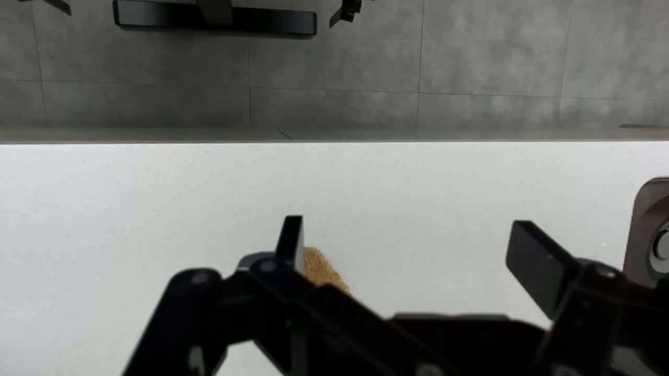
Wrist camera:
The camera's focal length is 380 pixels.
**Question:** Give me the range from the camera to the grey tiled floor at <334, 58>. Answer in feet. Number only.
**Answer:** 4

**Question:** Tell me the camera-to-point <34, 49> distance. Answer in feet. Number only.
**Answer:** 4

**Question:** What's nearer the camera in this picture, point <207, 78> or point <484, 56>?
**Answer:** point <207, 78>

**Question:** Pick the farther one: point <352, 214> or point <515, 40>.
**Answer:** point <515, 40>

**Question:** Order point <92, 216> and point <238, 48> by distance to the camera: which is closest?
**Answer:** point <92, 216>

